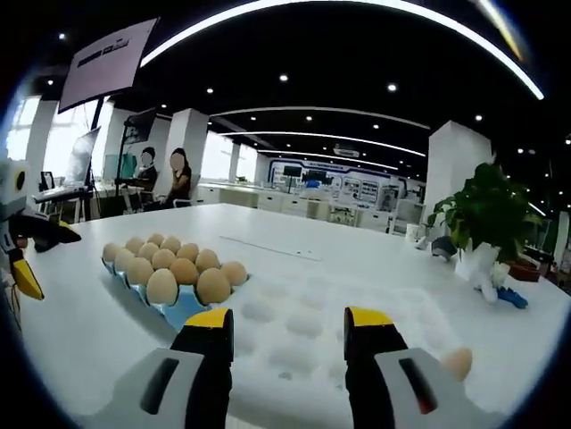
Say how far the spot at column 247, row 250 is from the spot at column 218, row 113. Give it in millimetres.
5064

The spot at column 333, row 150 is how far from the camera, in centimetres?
560.9

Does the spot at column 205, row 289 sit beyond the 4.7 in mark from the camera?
yes

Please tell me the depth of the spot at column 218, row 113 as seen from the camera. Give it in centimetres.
417.7

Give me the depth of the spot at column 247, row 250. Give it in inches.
18.2

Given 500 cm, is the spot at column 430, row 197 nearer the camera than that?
yes

